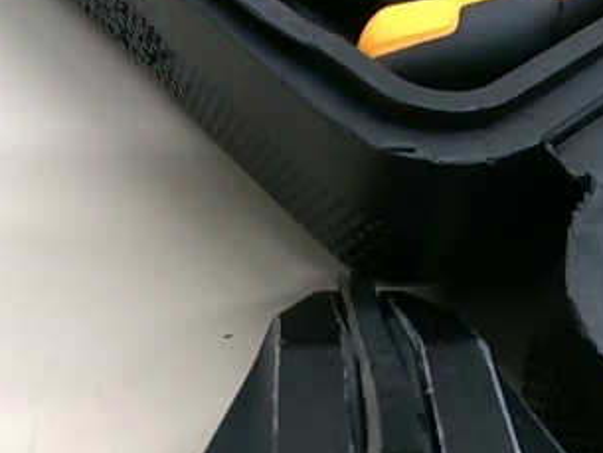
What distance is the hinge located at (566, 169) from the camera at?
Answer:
The depth is 0.076 m.
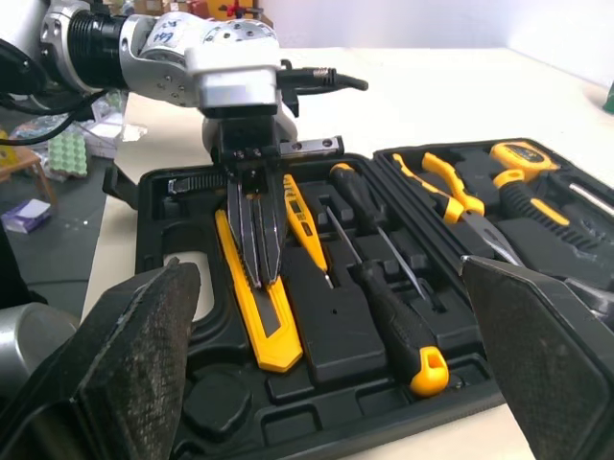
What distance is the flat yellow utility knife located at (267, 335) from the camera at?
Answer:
The depth is 0.197 m.
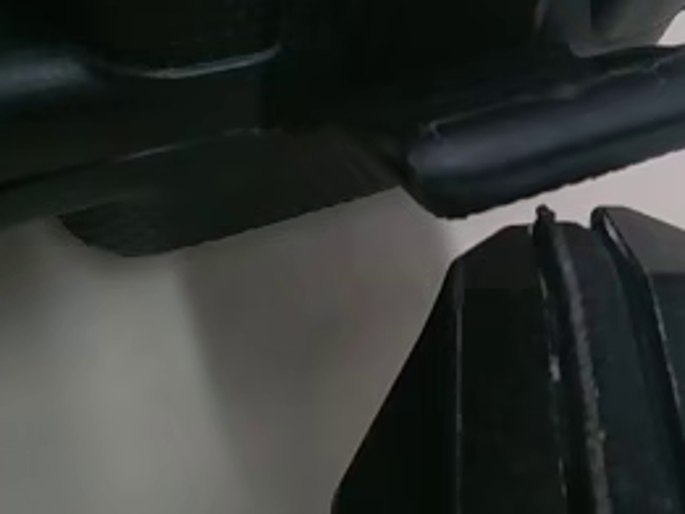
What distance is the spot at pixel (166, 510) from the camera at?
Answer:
The depth is 0.094 m.
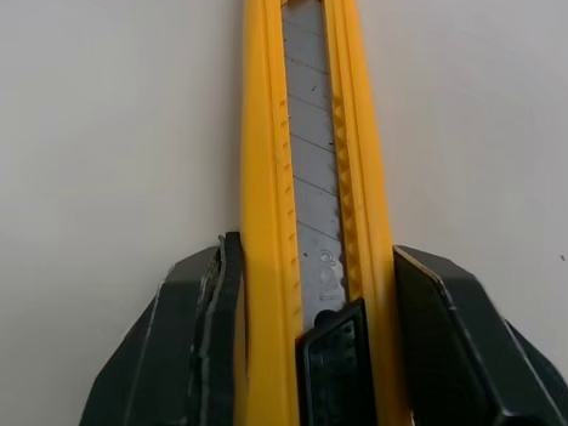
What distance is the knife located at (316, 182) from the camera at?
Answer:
The depth is 0.099 m.
